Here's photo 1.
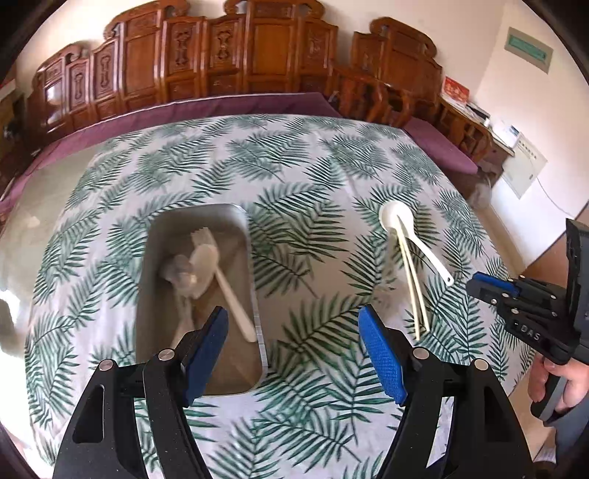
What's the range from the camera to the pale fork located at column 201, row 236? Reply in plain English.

In camera coordinates, the pale fork located at column 201, row 236 has a depth of 26.2 cm.

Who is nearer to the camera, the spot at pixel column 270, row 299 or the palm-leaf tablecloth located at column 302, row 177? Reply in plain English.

Between the palm-leaf tablecloth located at column 302, row 177 and the spot at pixel column 270, row 299, the nearer to the camera turns out to be the spot at pixel column 270, row 299.

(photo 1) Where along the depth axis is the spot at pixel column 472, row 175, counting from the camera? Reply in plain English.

The distance between the lens and the spot at pixel column 472, row 175 is 90.8 cm.

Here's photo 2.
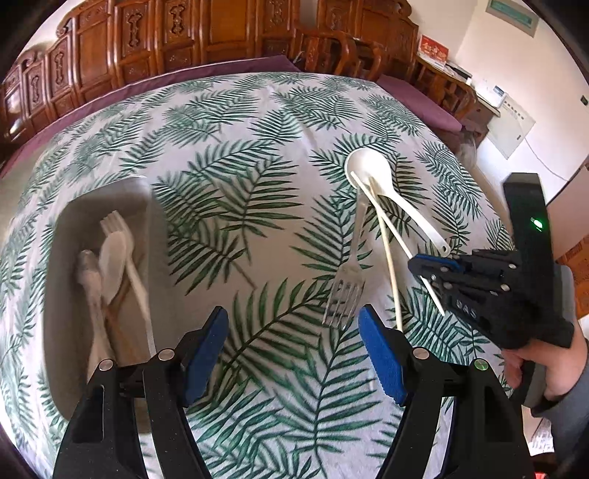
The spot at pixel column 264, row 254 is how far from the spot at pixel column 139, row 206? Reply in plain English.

From the spot at pixel column 139, row 206 to the spot at pixel column 264, row 254 it is 13.9 cm.

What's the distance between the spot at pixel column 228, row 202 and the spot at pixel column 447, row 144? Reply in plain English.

As the crow flies, the spot at pixel column 228, row 202 to the spot at pixel column 447, row 144 is 120.2 cm.

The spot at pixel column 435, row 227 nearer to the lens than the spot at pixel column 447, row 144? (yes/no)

yes

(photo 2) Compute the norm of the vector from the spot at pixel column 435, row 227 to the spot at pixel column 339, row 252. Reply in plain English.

The spot at pixel column 435, row 227 and the spot at pixel column 339, row 252 sit about 15.3 cm from each other.

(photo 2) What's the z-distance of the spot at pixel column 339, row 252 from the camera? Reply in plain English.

Looking through the camera, the spot at pixel column 339, row 252 is about 21.8 cm away.

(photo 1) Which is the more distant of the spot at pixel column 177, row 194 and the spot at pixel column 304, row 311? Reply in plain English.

Between the spot at pixel column 177, row 194 and the spot at pixel column 304, row 311, the object deeper in the scene is the spot at pixel column 177, row 194.

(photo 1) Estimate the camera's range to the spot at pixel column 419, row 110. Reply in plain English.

The depth of the spot at pixel column 419, row 110 is 113.8 cm.

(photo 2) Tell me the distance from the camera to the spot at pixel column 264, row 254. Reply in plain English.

The spot at pixel column 264, row 254 lies at roughly 20.6 cm from the camera.

